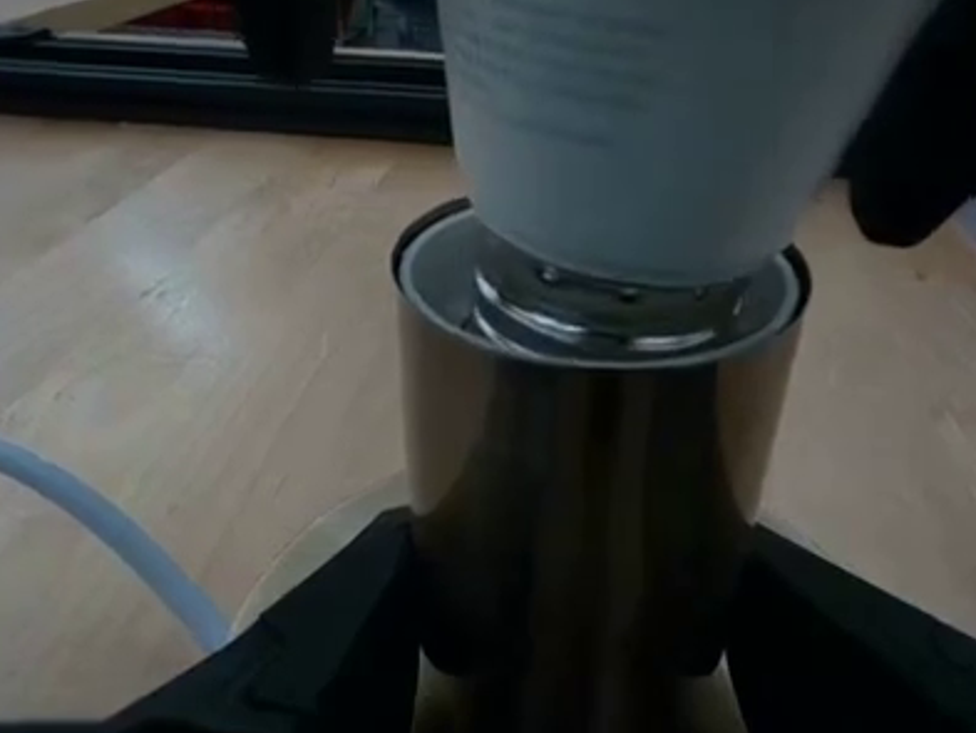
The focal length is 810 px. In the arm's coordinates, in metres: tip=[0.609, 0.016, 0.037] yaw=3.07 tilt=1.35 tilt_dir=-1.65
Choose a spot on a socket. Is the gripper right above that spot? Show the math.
Socket: pixel (599, 480)
Spot straight below the gripper: (556, 706)
Error right in the image ~ -0.003 m
Error up in the image ~ -0.024 m (measured in the arm's xy plane; from this camera angle, the point appears above the landing spot)
Image right, in the arm's axes = (cos(yaw), sin(yaw)) = (cos(3.07), sin(3.07)) = (-0.997, 0.072)
Image up, in the arm's axes = (-sin(yaw), cos(yaw)) = (-0.072, -0.997)
Move = error right * image right + error up * image up = -0.003 * (-0.997, 0.072) + (-0.024) * (-0.072, -0.997) = (0.005, 0.024) m
Goal = tip + move = (0.609, 0.016) + (0.005, 0.024) = (0.614, 0.040) m
Length of the move = sqrt(0.005**2 + 0.024**2) = 0.025 m
Lined up (within 0.02 m)? 0.025 >= 0.02, so no
